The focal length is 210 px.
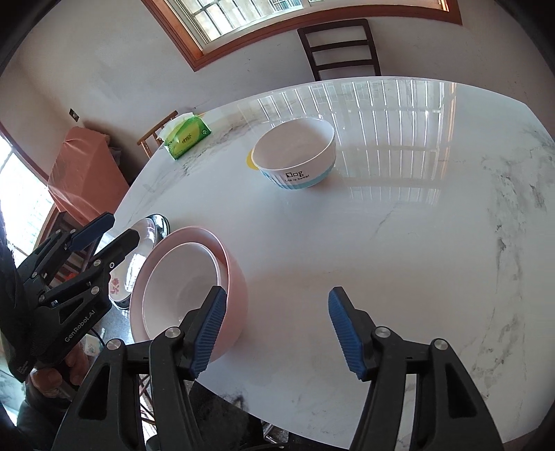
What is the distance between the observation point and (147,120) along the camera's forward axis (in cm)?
139.7

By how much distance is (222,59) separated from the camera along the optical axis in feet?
2.899

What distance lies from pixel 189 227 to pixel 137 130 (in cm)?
205.3

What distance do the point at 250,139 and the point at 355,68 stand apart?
83.7cm

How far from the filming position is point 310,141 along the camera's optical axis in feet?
0.953

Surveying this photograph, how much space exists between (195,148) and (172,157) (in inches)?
4.19

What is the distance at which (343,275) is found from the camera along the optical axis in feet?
0.687

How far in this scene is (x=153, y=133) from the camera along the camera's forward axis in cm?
129.6

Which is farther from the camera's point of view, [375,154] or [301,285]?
[375,154]

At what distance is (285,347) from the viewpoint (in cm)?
19.5

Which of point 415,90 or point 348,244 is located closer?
point 348,244

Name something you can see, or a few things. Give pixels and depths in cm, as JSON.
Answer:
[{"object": "white bowl", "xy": [180, 288], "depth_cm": 23.0}, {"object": "pink bowl", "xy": [236, 295], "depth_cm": 16.3}, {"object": "tabletop", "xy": [416, 243], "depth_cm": 19.1}, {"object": "banded bowl", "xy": [295, 153], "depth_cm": 30.8}]

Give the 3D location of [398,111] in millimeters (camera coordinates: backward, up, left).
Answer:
(-302, 232, -228)

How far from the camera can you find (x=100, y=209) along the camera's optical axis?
1.648 metres

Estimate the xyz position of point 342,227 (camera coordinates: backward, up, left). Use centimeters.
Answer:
(-23.7, 1.0, -7.5)

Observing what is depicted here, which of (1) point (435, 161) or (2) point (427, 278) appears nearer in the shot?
(2) point (427, 278)

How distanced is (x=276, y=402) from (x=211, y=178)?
0.388 metres

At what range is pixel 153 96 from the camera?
3.827 feet
